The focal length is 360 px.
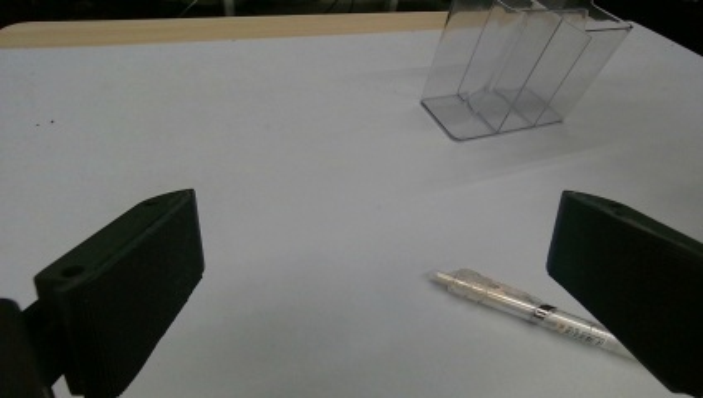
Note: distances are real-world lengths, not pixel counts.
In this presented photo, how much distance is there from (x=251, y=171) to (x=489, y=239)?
0.159 meters

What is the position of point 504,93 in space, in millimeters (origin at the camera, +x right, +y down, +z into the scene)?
(114, -79, 267)

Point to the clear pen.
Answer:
[523, 307]

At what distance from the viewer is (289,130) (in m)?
0.269

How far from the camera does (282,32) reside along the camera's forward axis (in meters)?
0.409

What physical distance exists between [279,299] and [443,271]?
0.093 meters

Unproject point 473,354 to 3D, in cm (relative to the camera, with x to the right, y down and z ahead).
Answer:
(6.0, 7.6, 17.7)

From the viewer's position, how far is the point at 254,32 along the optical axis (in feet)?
1.321

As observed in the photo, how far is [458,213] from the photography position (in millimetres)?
238

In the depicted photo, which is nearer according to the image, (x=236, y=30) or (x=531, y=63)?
(x=531, y=63)

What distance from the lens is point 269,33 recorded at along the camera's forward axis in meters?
0.403

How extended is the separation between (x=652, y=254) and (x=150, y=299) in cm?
9.8

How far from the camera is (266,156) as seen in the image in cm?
24.7

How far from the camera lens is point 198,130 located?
0.255 metres

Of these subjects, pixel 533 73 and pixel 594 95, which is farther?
pixel 594 95

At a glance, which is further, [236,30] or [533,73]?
[236,30]

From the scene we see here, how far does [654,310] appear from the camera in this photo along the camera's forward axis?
0.070m

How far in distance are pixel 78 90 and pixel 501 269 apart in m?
0.321
